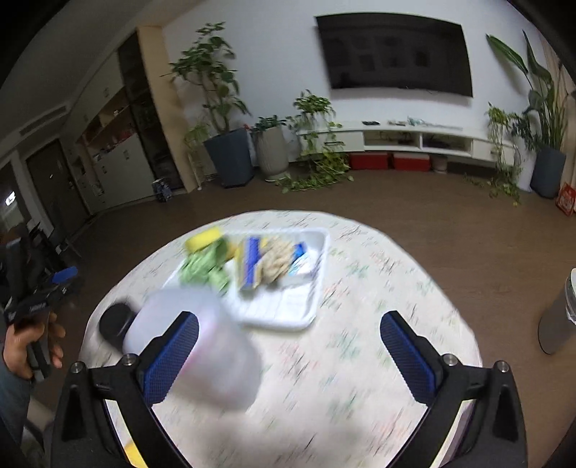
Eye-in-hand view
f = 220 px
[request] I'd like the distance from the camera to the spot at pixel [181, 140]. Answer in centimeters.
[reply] Around 206.5 cm.
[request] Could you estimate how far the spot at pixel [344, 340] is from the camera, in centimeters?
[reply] Approximately 24.9 cm.
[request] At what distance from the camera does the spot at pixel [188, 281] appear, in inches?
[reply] I'd say 12.9 in.
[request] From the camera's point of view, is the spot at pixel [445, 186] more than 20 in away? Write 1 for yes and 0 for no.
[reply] 1
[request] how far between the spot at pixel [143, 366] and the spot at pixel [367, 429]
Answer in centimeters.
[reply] That's roughly 21.6 cm.
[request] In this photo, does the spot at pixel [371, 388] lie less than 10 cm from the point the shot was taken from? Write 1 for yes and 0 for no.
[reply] 0
